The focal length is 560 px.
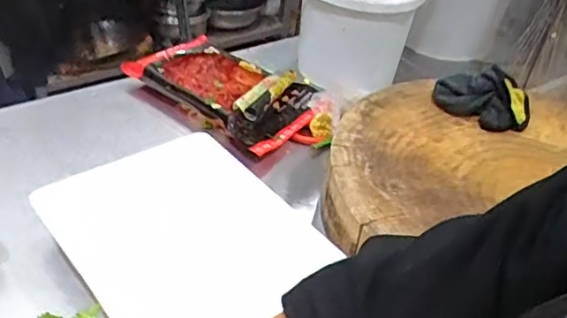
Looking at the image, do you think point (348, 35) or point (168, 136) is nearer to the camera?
point (168, 136)

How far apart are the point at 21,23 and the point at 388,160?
1437 mm

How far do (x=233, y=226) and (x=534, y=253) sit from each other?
0.434m

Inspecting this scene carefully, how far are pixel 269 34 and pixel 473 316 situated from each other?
218.0 centimetres

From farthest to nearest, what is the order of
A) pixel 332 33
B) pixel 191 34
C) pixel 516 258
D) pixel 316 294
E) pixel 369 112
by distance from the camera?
1. pixel 191 34
2. pixel 332 33
3. pixel 369 112
4. pixel 316 294
5. pixel 516 258

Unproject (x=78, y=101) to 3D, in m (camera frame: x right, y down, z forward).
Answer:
(-0.321, -0.090, 0.870)

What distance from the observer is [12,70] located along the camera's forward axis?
178.9 centimetres

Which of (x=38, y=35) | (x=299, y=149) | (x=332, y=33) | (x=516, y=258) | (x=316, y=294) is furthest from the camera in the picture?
(x=38, y=35)

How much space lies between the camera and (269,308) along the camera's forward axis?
24.33 inches

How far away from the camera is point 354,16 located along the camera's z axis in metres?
0.860

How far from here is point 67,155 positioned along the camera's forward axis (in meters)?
0.779

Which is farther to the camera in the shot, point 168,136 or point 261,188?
point 168,136

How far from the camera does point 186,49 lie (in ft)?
3.143

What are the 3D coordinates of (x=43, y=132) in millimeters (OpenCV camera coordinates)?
(-346, -39, 805)

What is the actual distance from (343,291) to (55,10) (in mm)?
1685

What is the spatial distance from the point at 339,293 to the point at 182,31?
76.71 inches

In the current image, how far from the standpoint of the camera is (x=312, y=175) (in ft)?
2.746

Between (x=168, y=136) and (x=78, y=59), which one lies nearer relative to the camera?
(x=168, y=136)

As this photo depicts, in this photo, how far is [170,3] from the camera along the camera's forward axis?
2.062 metres

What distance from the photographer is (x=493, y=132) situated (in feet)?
2.381

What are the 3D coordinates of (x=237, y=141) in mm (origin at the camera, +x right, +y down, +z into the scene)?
(-67, -25, 803)

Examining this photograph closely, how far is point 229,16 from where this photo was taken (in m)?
2.149

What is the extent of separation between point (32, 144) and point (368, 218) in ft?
1.602
